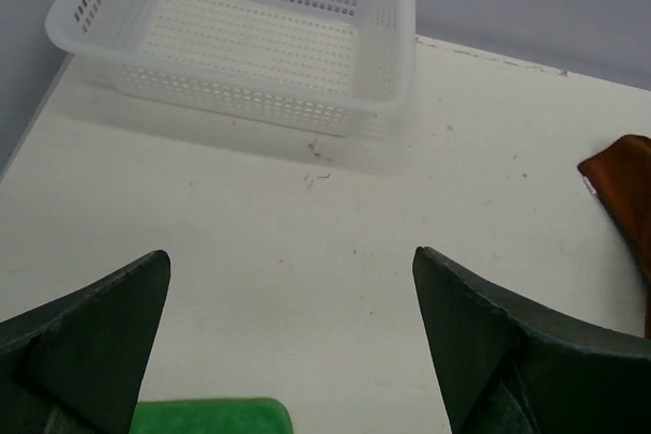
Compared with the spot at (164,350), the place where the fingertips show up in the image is higher.
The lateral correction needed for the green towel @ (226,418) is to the left.
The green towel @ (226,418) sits 339 mm from the camera.
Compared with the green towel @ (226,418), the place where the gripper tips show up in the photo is higher.
